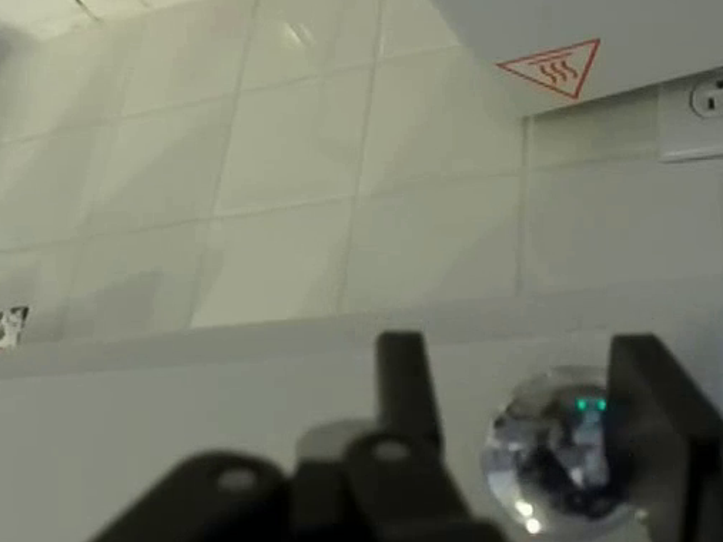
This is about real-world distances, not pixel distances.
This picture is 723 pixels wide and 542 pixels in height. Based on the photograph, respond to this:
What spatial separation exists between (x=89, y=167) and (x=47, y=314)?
0.13m

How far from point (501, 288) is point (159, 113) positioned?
0.35 m

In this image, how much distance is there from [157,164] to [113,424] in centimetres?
56.3

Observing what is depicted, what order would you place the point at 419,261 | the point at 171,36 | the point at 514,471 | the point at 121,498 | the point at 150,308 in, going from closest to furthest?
the point at 514,471, the point at 121,498, the point at 419,261, the point at 150,308, the point at 171,36

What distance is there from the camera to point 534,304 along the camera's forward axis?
22.1 cm

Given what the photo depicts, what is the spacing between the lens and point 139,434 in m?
0.25

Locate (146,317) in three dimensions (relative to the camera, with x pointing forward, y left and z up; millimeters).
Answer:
(719, 149, -32)

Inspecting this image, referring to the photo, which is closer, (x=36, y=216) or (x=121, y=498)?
(x=121, y=498)

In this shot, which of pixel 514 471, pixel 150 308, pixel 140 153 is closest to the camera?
pixel 514 471

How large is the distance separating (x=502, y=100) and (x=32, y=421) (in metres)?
0.47

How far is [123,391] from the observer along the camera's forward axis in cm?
25.5

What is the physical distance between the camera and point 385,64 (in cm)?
73.9

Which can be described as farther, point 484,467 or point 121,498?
point 121,498

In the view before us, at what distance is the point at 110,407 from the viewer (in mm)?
254

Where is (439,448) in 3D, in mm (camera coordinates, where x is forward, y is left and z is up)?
(131, -10, -22)

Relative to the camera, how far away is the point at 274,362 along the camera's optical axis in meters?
0.24

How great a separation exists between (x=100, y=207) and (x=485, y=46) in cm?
35.4

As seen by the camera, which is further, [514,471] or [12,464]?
[12,464]

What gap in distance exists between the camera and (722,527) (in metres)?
0.13

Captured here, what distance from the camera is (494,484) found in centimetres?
19.2

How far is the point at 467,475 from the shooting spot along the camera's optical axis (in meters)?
0.20

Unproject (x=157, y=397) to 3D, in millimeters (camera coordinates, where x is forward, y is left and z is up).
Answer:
(249, 49, -30)

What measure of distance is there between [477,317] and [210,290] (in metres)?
0.50
